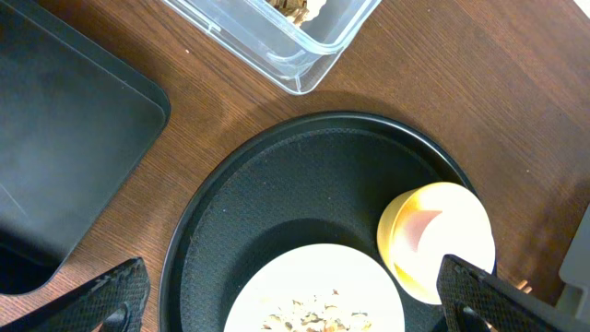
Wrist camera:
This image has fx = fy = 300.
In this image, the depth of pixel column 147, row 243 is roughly 27.2 cm.
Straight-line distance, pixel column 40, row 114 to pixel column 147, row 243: 14.3 cm.
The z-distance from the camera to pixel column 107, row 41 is 26.8 cm.
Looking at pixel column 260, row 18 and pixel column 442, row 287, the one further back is pixel column 260, row 18.
